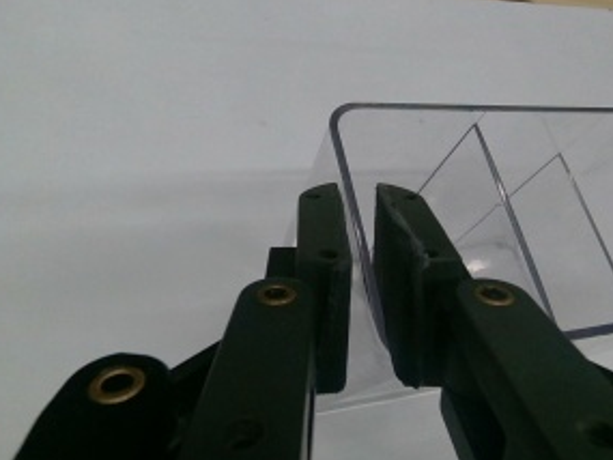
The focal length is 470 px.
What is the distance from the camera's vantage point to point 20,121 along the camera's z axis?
205mm

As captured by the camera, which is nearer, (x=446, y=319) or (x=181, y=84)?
(x=446, y=319)

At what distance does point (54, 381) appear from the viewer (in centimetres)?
16.4

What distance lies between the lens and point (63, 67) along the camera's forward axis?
222 mm

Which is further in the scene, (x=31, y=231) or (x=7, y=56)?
(x=7, y=56)

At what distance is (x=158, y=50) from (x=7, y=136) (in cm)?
8.2

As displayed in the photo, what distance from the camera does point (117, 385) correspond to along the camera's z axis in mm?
62

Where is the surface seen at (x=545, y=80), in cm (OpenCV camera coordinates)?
(15.5, -9.7, 29.3)

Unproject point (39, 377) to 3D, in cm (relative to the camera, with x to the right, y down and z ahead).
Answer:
(-9.1, 5.0, 16.3)

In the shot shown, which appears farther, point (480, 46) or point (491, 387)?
point (480, 46)

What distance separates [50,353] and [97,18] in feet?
0.553

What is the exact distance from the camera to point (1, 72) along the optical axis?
8.43 inches

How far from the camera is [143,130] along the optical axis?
0.216m

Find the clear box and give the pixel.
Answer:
(579, 211)

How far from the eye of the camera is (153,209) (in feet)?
0.653

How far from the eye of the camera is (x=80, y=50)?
0.228m

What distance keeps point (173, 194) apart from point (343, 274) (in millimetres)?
139
